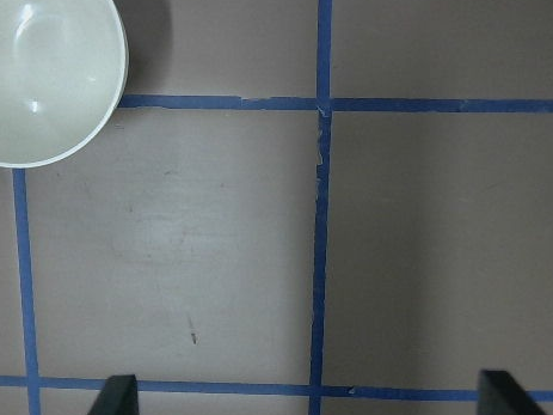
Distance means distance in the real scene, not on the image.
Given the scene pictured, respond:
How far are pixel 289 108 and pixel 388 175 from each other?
9.2 cm

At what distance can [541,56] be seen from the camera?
0.41m

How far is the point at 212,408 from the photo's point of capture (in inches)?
18.79

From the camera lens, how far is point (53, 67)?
406 millimetres

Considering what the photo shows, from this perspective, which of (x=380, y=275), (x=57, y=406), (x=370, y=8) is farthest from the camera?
(x=57, y=406)

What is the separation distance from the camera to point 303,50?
16.08 inches

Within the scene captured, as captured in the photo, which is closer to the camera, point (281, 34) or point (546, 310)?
point (281, 34)

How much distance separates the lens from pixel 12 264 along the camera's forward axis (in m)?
0.45

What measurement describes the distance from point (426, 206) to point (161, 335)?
239mm

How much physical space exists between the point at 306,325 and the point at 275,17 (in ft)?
0.80

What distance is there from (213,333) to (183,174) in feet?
0.44

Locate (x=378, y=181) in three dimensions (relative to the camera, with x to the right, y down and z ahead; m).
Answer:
(0.079, -0.020, 0.431)

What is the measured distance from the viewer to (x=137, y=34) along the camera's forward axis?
408 millimetres

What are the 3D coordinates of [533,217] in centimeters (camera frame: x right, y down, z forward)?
(19.9, 0.7, 43.6)

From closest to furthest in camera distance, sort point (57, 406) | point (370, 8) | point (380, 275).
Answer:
1. point (370, 8)
2. point (380, 275)
3. point (57, 406)

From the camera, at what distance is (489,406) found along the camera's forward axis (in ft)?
0.46

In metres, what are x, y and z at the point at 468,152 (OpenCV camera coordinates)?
(0.146, -0.042, 0.425)

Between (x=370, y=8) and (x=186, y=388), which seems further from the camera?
(x=186, y=388)

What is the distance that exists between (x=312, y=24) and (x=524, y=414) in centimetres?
33.4

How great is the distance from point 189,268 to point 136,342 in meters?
0.08

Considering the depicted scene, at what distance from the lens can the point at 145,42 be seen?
409 millimetres

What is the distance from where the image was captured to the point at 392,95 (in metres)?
0.42

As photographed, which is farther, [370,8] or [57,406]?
[57,406]
